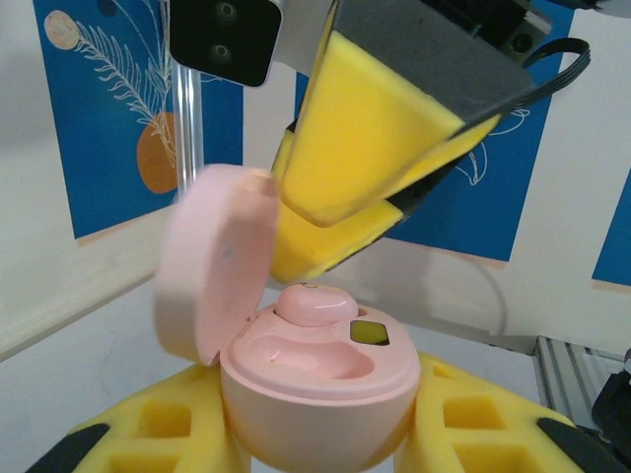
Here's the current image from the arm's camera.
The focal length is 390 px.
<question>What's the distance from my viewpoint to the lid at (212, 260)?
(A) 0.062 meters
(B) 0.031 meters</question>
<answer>A</answer>
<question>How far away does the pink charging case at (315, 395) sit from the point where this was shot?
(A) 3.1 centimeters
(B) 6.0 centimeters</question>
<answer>B</answer>
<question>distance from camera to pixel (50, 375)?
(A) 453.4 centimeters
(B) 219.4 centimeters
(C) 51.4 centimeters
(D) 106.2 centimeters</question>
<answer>C</answer>
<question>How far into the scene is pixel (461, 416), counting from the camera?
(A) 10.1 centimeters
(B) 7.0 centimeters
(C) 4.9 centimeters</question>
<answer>B</answer>
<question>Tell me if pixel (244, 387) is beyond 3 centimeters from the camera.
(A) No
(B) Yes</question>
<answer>B</answer>
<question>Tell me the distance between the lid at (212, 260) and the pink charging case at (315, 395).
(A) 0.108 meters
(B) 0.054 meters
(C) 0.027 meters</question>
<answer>C</answer>
